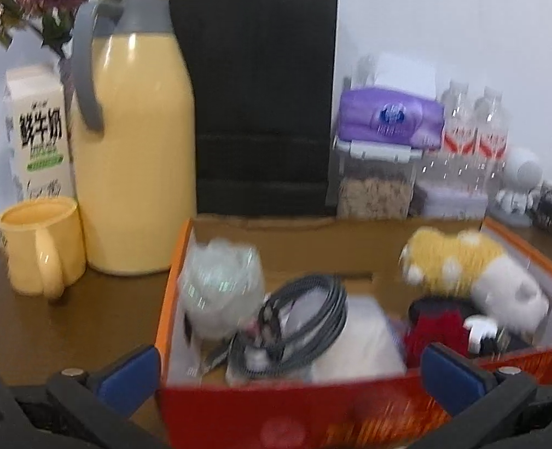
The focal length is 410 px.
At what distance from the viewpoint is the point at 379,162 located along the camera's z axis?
1.690ft

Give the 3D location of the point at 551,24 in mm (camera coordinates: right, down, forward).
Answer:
(502, -379, 562)

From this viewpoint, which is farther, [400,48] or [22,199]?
[400,48]

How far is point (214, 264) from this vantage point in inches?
10.23

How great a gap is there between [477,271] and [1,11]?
0.608 metres

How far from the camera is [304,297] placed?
27.1cm

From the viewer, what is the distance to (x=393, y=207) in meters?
0.534

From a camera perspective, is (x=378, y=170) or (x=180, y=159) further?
(x=378, y=170)

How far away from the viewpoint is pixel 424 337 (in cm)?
26.3

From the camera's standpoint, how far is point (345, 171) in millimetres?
531

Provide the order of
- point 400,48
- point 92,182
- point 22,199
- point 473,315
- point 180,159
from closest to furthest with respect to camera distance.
point 473,315 < point 92,182 < point 180,159 < point 22,199 < point 400,48

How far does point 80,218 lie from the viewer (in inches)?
16.02

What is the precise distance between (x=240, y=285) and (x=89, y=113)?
0.725 ft

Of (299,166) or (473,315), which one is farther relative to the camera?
(299,166)

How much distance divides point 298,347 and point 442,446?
17.4 cm

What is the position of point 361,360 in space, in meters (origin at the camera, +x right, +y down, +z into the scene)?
(0.052, 0.083, 0.236)

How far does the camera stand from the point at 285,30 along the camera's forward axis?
1.555 feet

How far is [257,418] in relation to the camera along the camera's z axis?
0.629 ft

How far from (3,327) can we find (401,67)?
1.930 feet

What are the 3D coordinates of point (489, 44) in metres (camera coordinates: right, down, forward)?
(0.359, -0.314, 0.581)

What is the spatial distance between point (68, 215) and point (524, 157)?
67.9cm

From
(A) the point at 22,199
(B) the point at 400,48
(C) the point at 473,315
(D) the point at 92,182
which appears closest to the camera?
(C) the point at 473,315

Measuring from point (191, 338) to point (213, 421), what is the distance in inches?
3.85
